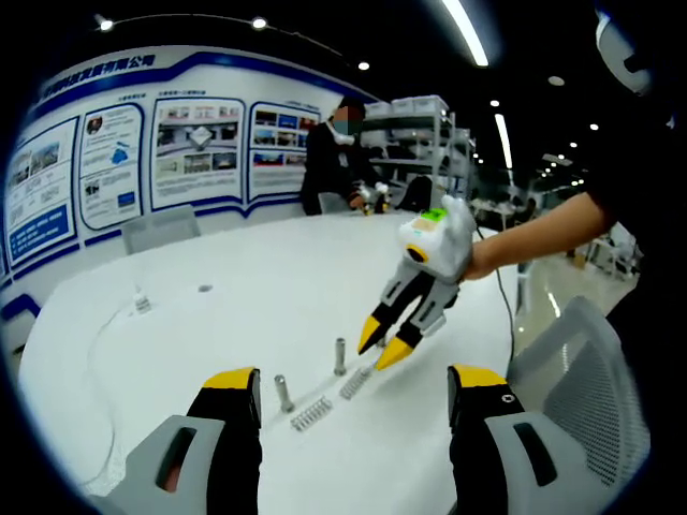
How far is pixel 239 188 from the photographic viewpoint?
203.1 cm

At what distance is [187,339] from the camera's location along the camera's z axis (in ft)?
0.991

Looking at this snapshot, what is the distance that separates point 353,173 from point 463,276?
59.47 inches

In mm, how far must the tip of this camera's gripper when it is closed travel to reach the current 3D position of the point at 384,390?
183

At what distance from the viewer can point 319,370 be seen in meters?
0.288

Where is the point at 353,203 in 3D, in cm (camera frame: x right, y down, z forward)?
(2.6, -41.3, 154.2)

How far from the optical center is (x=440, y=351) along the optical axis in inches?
12.90

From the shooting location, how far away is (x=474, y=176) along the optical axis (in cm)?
435.4

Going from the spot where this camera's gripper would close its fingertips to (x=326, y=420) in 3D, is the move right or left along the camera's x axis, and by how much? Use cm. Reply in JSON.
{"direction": "left", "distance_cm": 3.0}

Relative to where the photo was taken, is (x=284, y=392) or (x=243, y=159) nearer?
(x=284, y=392)

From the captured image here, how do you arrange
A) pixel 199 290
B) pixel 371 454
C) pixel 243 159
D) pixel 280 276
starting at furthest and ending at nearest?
pixel 243 159
pixel 280 276
pixel 199 290
pixel 371 454

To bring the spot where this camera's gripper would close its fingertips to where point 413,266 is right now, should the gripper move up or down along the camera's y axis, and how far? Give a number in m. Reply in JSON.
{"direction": "up", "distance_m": 0.054}

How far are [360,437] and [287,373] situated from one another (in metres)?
0.132

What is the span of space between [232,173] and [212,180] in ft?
0.754

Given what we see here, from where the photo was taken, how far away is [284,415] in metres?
0.212

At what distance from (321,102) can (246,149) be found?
1.221m

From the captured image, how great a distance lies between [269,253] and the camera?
719mm

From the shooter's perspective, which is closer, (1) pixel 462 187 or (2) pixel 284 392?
(2) pixel 284 392

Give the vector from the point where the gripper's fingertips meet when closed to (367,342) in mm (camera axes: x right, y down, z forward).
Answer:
(18, 38, 146)

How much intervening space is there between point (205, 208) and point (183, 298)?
1.819 metres

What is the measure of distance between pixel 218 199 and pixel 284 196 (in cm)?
80.3

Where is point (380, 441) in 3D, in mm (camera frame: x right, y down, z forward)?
(33, 192, 187)

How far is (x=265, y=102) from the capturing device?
1.872 m

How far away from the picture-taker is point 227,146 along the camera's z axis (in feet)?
5.809

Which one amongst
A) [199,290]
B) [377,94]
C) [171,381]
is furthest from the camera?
[377,94]

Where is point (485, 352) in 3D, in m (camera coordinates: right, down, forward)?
(0.230, 0.152, 0.315)

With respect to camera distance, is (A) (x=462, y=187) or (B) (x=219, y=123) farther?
(A) (x=462, y=187)
